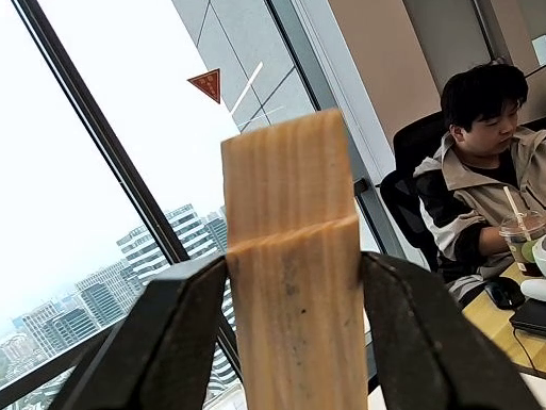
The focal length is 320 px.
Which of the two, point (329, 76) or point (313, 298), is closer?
point (313, 298)

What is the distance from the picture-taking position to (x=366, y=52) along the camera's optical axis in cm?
160.0

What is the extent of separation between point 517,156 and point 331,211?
3.981 feet

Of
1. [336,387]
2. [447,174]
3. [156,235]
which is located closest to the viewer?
[336,387]

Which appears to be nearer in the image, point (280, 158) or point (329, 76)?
point (280, 158)

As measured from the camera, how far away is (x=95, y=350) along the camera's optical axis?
6.1 centimetres

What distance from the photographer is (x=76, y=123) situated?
1503mm

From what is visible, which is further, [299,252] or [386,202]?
[386,202]

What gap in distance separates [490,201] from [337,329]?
109.9 cm

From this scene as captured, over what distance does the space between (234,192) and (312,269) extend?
3.5 cm

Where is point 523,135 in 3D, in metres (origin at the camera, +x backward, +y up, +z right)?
(-1.023, 0.222, 0.805)

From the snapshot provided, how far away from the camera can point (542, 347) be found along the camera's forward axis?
1.619 ft

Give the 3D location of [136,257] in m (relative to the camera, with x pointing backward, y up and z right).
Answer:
(-1.551, -0.249, -0.638)

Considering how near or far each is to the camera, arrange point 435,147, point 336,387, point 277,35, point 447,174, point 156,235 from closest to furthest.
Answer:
point 336,387
point 447,174
point 435,147
point 156,235
point 277,35

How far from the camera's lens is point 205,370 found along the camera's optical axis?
79 millimetres

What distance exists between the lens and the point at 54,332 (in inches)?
55.76

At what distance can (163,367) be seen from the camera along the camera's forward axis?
60mm

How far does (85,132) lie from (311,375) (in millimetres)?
1677

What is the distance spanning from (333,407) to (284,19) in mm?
1986

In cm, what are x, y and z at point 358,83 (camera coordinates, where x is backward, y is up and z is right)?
(-159.9, 57.5, 41.0)

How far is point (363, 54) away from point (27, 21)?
142.0cm

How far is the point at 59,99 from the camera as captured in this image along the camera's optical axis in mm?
1490

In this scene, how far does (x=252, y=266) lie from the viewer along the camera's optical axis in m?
0.099
